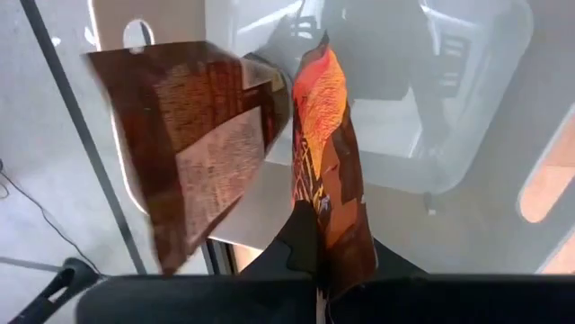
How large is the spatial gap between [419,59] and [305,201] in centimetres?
11.4

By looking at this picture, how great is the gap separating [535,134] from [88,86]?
1.48 metres

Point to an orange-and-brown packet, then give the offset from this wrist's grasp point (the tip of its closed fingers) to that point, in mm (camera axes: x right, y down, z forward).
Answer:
(324, 171), offset (0, -17, -25)

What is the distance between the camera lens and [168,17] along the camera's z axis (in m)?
0.16

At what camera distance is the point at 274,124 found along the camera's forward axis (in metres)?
0.16

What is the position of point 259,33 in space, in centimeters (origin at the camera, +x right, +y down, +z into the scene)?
(-1.8, -7.7, 17.2)

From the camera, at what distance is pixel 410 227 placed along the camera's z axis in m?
0.17

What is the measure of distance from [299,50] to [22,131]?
1.83 meters

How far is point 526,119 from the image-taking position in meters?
0.14

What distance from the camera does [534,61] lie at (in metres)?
0.15

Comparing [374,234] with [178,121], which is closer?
[178,121]

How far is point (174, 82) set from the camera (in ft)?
0.30

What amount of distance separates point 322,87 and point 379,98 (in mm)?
87

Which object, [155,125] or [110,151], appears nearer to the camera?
[155,125]

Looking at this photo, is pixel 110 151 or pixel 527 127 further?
pixel 110 151

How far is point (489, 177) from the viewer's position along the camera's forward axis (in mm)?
159

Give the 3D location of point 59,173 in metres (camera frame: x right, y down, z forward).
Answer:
(-1.206, 0.044, 1.509)

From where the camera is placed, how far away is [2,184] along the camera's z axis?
65.11 inches
